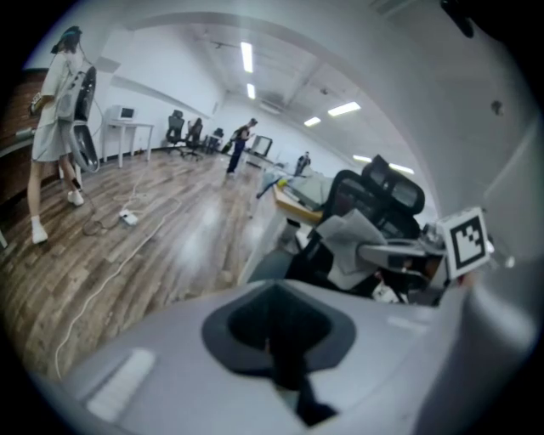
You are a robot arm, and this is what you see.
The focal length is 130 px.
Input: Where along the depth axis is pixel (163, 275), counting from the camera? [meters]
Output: 0.66 m.
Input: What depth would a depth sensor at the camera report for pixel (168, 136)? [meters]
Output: 2.45 m.
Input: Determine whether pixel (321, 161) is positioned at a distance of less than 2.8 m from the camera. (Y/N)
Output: N.
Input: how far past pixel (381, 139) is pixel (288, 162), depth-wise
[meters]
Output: 2.27 m.
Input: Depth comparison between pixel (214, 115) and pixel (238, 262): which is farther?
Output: Pixel (214, 115).
